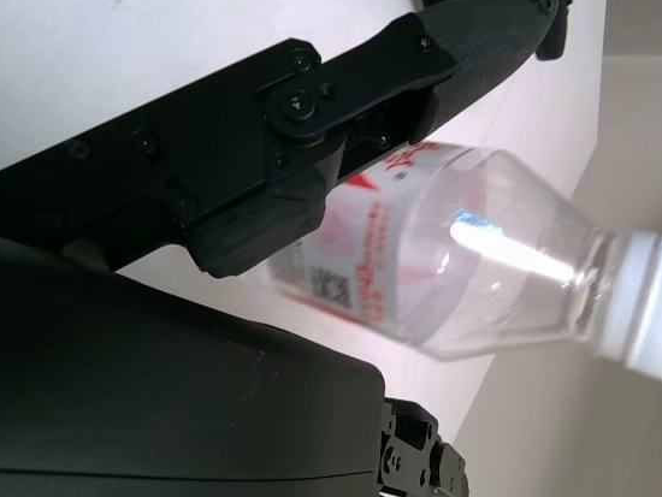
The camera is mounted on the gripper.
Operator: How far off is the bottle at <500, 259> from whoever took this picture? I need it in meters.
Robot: Approximately 0.111 meters
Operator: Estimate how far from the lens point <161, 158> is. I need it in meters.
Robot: Approximately 0.074 meters
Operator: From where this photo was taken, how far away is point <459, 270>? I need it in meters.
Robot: Approximately 0.111 meters
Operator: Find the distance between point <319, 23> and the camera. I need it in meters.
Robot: Approximately 0.221 meters
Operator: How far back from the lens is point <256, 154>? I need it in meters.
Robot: Approximately 0.078 meters
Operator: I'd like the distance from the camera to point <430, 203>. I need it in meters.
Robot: Approximately 0.111 meters
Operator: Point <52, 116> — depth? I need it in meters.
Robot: Approximately 0.145 meters
